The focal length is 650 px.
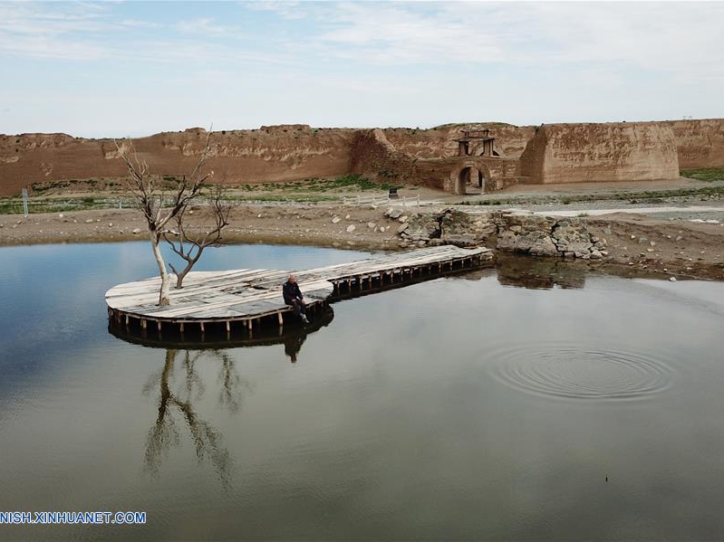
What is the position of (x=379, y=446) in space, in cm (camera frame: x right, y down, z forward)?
(27, 271, 994)

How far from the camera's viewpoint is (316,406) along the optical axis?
1145 centimetres

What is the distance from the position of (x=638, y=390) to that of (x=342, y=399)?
5.49 m

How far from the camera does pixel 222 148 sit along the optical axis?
6461 centimetres

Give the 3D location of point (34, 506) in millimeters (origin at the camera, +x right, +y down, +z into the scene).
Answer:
(-4345, 3130, 8612)

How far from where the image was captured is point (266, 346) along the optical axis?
15.1 meters

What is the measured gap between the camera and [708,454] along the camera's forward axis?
380 inches

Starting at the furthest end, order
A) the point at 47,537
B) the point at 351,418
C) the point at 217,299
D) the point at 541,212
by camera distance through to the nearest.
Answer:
1. the point at 541,212
2. the point at 217,299
3. the point at 351,418
4. the point at 47,537

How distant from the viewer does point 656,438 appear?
33.3ft

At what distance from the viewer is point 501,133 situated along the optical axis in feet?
216

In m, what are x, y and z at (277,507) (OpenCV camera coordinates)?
(-1.10, 3.10, 8.46)

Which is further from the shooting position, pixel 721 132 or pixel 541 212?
pixel 721 132

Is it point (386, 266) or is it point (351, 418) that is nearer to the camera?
point (351, 418)

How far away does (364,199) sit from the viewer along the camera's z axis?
42.4 meters

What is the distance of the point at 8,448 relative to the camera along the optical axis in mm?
10090

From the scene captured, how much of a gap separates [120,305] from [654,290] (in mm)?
15537

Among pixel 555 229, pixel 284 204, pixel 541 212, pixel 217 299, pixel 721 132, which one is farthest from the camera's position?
pixel 721 132

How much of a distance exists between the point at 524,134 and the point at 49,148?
47037mm

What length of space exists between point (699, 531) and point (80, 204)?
149ft

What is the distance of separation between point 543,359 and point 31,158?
6073 centimetres

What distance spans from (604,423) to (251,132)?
62179mm

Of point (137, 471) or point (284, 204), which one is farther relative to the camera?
point (284, 204)

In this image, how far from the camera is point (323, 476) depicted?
9.14m
